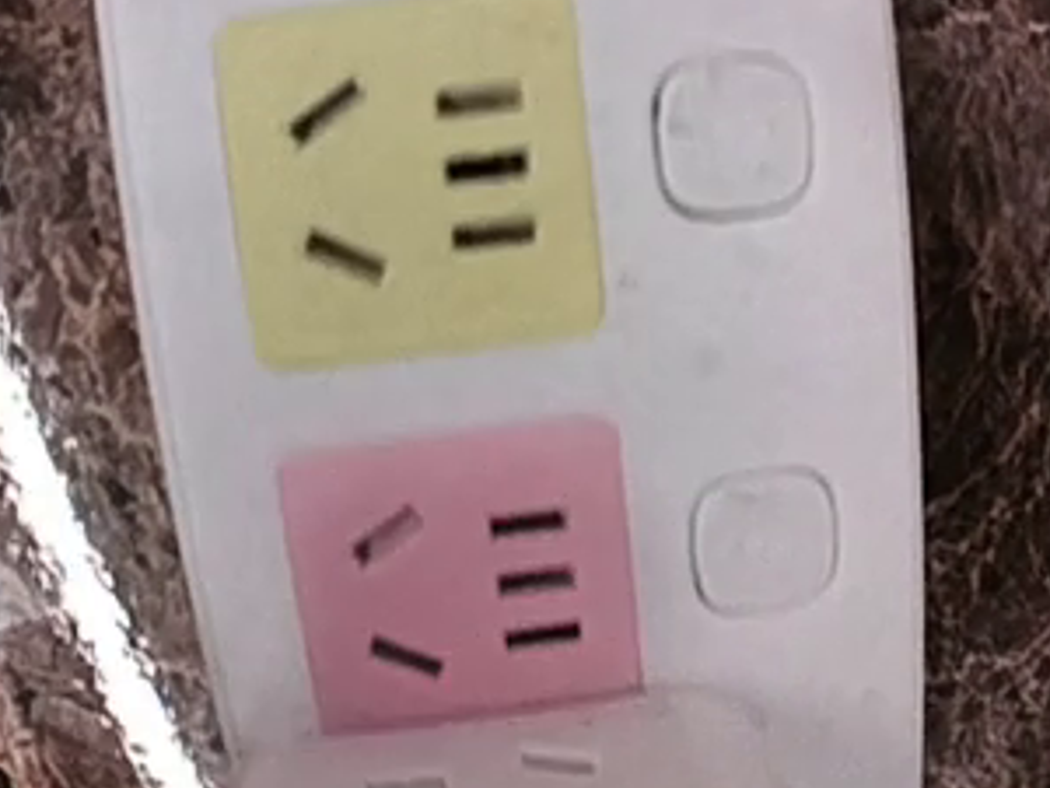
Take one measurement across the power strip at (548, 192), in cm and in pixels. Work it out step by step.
Real span ~ 7.5 cm
Opposite edges: (130, 224), (901, 166)
Span in the image = sqrt((901 - 130)**2 + (224 - 166)**2) = 773 px
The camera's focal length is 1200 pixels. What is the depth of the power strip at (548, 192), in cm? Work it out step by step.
Depth = focal length * real span / span in the image = 1200 * 7.5 / 773 = 11.6 cm
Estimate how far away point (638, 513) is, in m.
0.12
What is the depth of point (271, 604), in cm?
11.5
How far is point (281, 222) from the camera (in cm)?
11.1
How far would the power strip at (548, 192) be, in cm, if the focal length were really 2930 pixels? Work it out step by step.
Depth = focal length * real span / span in the image = 2930 * 7.5 / 773 = 28.4 cm
